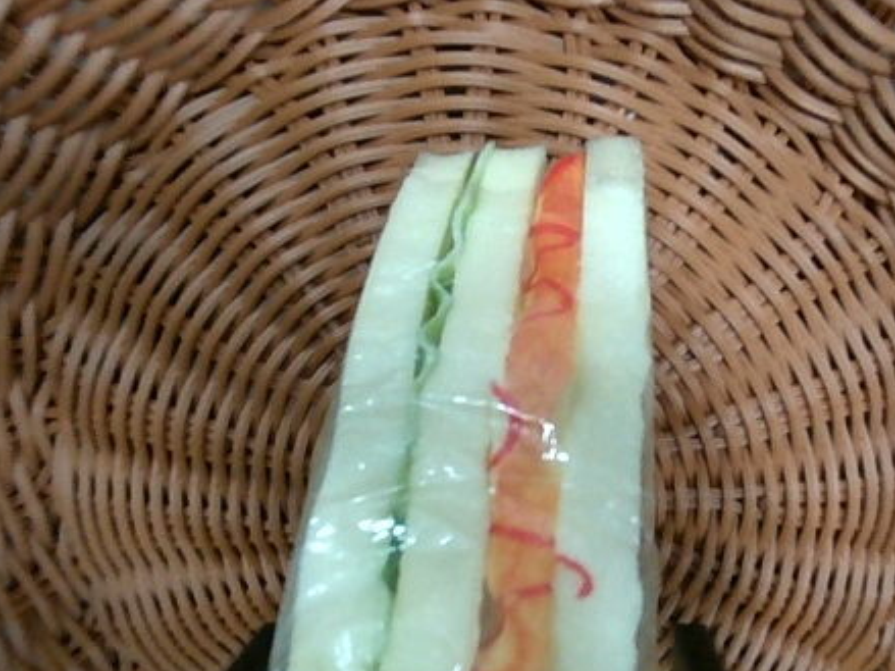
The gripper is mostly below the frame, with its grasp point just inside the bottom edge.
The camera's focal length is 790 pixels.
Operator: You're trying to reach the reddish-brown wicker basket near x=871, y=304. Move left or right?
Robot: right
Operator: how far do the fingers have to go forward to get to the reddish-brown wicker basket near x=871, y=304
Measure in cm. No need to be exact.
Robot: ~3 centimetres
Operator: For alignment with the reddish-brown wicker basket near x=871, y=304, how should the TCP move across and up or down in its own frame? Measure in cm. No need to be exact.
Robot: 9 centimetres to the right; 7 centimetres up
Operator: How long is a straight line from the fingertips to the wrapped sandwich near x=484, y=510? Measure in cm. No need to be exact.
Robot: ~6 centimetres
